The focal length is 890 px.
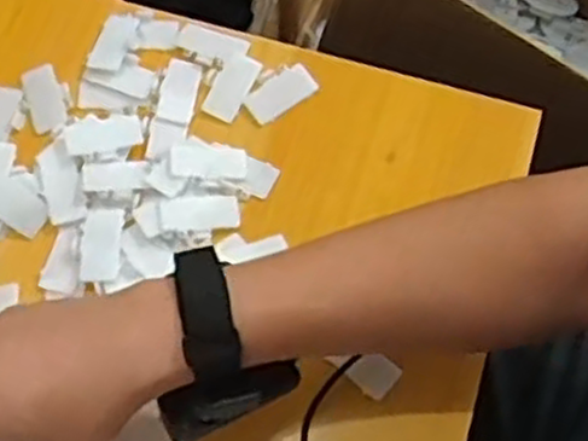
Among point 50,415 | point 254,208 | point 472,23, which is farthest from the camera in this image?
point 472,23

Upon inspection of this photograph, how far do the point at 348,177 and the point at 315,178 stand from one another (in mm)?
21

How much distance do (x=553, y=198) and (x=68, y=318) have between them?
0.771 feet

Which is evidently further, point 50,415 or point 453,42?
point 453,42

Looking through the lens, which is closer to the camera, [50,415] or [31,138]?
[50,415]

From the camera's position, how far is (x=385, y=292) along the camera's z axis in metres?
0.420

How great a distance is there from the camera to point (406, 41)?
0.618m

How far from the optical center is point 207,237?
540 mm

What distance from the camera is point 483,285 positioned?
0.415 metres

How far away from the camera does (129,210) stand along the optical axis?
0.543 metres

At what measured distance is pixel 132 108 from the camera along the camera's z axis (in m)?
0.579

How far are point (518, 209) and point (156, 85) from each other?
27.5 cm

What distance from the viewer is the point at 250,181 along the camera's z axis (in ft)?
1.833

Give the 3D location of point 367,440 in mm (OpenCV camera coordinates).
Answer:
(41, 121, 498)

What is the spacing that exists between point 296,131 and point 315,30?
0.404 m

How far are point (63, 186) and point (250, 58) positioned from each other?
0.148 metres

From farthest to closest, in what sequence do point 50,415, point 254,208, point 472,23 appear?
point 472,23, point 254,208, point 50,415

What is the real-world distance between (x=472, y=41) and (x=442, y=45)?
21 millimetres

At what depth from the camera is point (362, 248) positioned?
1.405ft

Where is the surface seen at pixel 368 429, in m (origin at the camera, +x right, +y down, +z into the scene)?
(0.042, 0.116, 0.500)

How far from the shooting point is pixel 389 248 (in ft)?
1.388

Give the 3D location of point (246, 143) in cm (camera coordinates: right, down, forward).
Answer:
(-3.0, -5.0, 57.1)
